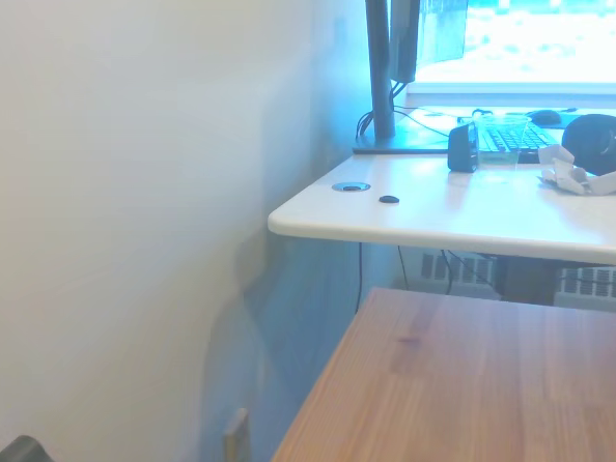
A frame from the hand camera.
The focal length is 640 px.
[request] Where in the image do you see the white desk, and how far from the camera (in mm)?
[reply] (x=445, y=209), 923 millimeters
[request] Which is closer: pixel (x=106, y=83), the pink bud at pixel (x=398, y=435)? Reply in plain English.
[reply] This photo doesn't show any pink bud.
